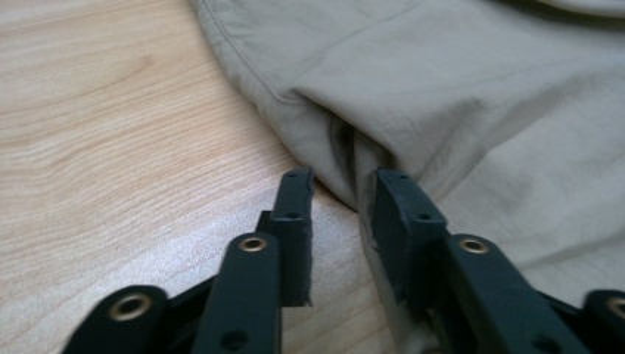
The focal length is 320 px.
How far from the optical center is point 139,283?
0.329ft

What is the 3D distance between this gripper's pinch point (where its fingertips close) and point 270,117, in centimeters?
3.8

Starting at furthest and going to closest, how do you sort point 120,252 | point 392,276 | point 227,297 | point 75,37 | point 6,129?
1. point 75,37
2. point 6,129
3. point 120,252
4. point 392,276
5. point 227,297

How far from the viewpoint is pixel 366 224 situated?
0.345 feet

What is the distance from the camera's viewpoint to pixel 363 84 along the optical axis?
129mm

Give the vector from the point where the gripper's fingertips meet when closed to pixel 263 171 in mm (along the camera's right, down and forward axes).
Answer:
(-29, -10, 11)

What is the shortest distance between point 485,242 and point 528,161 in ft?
0.205

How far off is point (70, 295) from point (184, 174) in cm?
5.1

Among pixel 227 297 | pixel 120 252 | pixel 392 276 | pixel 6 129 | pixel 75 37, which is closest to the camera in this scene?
pixel 227 297

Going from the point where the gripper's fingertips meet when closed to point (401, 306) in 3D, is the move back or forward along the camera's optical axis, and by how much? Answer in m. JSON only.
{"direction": "back", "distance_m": 0.029}

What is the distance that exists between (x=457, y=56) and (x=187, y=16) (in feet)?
0.471

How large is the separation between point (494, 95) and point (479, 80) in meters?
0.018

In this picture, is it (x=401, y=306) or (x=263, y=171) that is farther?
(x=263, y=171)

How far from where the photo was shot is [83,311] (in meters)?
0.095

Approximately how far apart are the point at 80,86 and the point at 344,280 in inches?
5.56

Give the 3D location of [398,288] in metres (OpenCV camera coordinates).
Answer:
(0.021, 0.027, 0.077)

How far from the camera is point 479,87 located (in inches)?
5.27

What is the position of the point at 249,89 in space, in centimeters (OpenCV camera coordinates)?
(-2.5, -3.6, 12.9)

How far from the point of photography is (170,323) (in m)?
0.062

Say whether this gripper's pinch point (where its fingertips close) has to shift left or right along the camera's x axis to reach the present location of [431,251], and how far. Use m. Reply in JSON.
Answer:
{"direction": "right", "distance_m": 0.018}

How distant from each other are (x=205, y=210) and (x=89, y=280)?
4.1 centimetres

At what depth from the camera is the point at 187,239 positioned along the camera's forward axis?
0.109 m

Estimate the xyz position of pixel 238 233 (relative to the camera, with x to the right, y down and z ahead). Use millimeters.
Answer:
(-26, 20, 111)

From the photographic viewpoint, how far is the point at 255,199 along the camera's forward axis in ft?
0.387

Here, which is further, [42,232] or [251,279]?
[42,232]

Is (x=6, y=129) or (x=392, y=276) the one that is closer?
(x=392, y=276)

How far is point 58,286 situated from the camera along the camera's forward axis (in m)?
0.098
